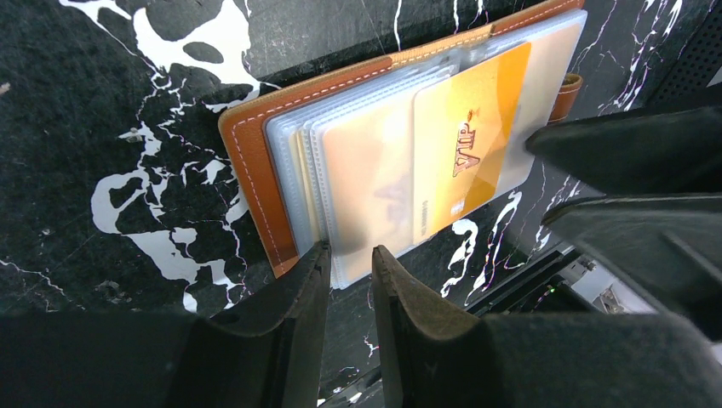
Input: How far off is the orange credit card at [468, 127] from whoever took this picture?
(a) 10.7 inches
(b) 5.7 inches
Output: (b) 5.7 inches
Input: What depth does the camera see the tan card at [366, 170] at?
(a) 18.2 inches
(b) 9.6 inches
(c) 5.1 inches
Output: (c) 5.1 inches
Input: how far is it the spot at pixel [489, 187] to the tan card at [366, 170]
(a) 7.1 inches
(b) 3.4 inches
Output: (b) 3.4 inches
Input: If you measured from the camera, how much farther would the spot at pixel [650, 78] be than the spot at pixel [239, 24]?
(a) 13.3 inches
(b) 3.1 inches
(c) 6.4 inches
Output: (c) 6.4 inches
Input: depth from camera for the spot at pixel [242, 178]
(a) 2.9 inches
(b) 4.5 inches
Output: (b) 4.5 inches
